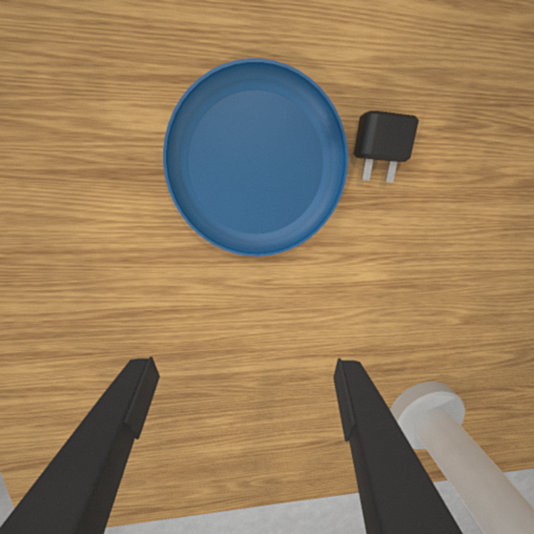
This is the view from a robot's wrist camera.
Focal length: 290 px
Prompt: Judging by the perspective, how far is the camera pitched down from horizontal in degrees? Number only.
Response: 69

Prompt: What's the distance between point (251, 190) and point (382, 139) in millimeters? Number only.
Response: 112

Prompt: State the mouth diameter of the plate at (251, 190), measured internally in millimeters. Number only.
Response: 142

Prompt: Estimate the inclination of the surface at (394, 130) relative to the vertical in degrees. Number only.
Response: 90

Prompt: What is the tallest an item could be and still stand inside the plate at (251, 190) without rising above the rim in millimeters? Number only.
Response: 13

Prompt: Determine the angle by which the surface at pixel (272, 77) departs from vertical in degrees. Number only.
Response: 58

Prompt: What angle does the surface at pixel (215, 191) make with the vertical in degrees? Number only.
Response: 90

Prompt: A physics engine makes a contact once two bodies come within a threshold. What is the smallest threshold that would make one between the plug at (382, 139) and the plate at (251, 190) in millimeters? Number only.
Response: 9

